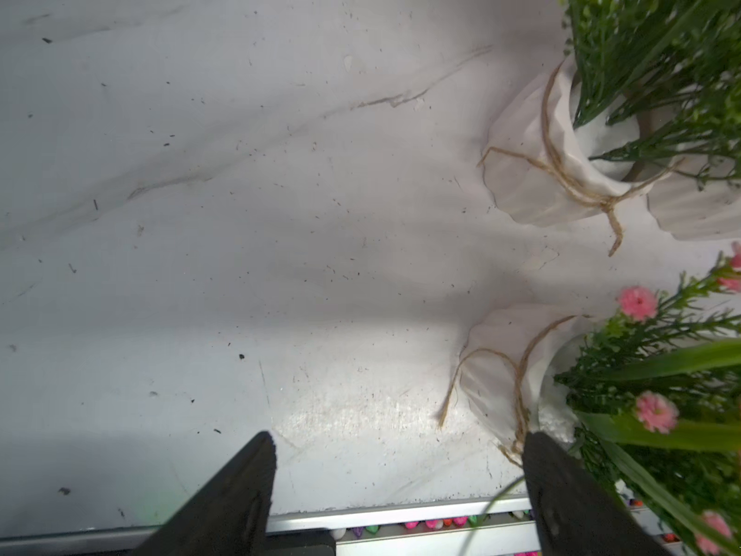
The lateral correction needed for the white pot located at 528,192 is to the right.
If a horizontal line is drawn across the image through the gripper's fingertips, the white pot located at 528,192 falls above it.
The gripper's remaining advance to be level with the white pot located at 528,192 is 0.139 m.
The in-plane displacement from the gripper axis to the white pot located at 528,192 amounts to 0.079 m to the right and 0.042 m up.
